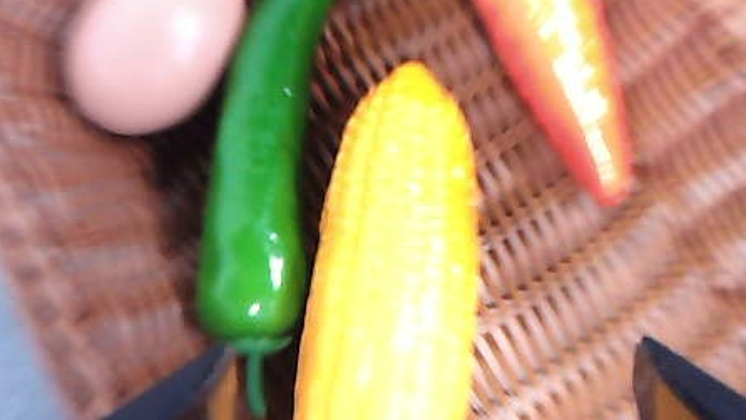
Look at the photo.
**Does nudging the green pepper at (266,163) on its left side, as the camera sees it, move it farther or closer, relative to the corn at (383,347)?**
Closer.

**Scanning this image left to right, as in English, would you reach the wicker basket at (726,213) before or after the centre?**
After.

